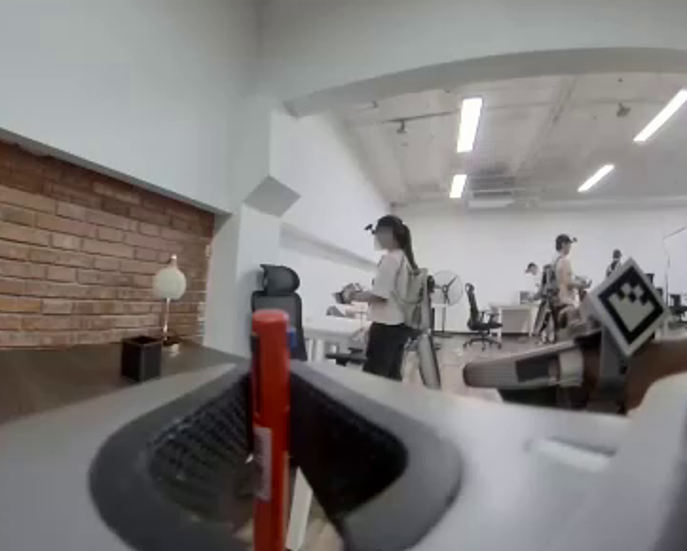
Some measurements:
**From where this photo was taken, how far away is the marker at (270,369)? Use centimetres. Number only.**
9.3

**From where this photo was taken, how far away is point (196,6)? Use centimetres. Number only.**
94.8

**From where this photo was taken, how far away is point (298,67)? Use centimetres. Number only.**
142.7

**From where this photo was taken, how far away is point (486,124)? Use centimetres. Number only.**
351.3

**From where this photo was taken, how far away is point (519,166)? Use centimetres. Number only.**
485.5

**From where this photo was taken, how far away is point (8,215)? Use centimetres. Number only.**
46.8

